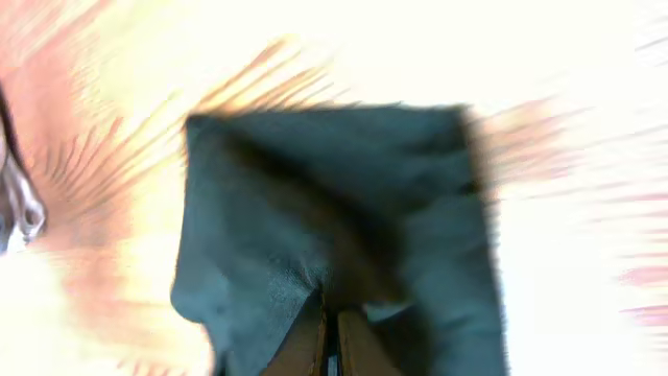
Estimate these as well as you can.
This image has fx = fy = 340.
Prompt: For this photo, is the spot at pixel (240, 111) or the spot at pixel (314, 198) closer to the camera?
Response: the spot at pixel (314, 198)

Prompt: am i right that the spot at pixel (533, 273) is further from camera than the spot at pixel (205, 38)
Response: no

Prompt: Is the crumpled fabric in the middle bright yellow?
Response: No, it's dark grey-teal

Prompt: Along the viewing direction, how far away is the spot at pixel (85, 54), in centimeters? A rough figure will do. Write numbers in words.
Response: thirty-one centimetres

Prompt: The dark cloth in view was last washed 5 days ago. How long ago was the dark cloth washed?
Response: 5 days ago

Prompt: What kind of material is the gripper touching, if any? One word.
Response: Fabric

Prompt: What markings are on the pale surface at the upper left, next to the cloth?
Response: Thin brownish-orange streaks

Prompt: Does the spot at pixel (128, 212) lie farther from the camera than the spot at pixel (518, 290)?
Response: yes

